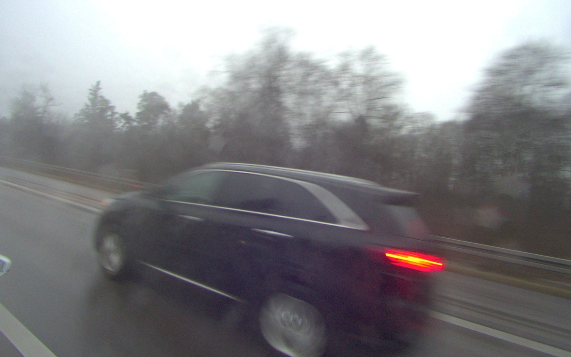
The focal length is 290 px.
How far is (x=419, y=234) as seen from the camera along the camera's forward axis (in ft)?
7.42

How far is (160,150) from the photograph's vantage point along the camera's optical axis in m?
21.0

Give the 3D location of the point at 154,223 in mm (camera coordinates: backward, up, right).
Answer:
(-3571, -434, -1614)

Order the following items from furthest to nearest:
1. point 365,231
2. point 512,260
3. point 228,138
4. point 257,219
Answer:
1. point 228,138
2. point 512,260
3. point 257,219
4. point 365,231

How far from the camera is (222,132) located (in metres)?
23.2

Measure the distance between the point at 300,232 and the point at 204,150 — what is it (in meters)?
17.7

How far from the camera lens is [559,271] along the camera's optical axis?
6.73 meters

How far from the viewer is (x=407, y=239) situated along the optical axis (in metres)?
2.11

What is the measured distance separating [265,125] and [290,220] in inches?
883

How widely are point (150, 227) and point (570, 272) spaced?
8.76 metres

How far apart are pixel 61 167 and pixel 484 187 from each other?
115 ft

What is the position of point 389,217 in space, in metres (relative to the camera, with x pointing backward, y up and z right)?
(-2.10, -0.21, 0.74)

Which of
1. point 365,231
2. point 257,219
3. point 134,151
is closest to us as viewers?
point 365,231

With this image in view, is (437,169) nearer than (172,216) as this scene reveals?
Yes

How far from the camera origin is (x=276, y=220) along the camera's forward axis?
2980 millimetres

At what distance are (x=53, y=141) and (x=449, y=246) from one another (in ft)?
125

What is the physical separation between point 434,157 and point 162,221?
9.95 feet

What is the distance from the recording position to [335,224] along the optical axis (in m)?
3.46

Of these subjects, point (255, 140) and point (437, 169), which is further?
point (255, 140)

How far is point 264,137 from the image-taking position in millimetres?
21985

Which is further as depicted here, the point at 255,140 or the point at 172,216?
the point at 255,140

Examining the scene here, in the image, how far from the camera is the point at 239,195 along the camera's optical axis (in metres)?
2.99

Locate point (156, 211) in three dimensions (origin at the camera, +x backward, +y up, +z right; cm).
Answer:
(-352, -29, -157)
